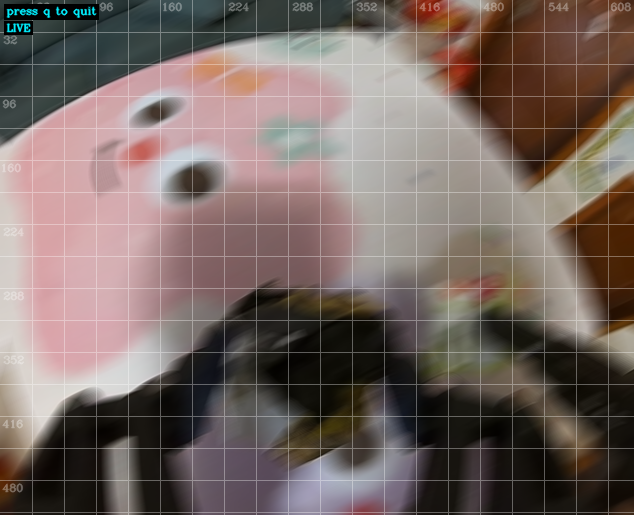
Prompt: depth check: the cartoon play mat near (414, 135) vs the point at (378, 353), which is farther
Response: The cartoon play mat near (414, 135).

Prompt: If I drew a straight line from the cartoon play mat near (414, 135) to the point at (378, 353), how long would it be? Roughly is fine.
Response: 30 cm.

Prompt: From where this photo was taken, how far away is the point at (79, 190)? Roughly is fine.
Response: 19 cm.

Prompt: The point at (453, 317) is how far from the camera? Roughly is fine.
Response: 16 cm.

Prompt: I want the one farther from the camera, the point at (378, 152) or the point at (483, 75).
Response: The point at (483, 75).

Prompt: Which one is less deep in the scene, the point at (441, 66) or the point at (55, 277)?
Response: The point at (55, 277).

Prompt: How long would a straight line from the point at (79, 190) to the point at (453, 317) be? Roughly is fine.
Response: 32 cm.

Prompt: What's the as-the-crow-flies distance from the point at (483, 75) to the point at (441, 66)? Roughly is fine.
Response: 43 cm.

